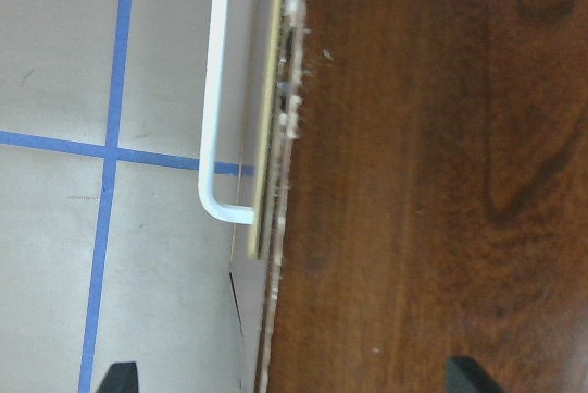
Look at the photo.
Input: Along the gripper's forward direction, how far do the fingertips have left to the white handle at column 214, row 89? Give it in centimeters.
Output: 15cm
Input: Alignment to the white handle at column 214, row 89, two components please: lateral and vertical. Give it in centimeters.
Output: left 3cm; up 10cm
